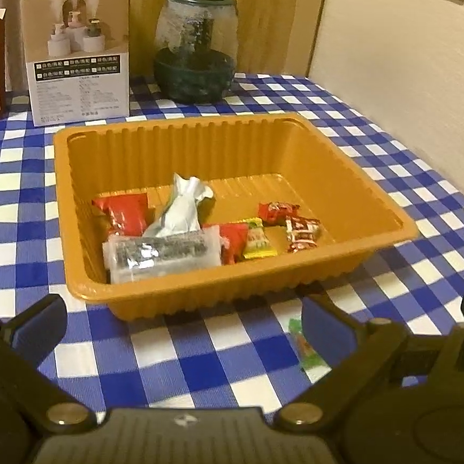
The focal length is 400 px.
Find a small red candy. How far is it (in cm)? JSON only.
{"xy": [274, 212], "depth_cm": 37.1}
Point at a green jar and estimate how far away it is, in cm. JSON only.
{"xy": [196, 26], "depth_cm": 50.9}
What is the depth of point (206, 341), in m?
0.27
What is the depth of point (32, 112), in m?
0.49
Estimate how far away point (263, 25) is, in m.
0.67
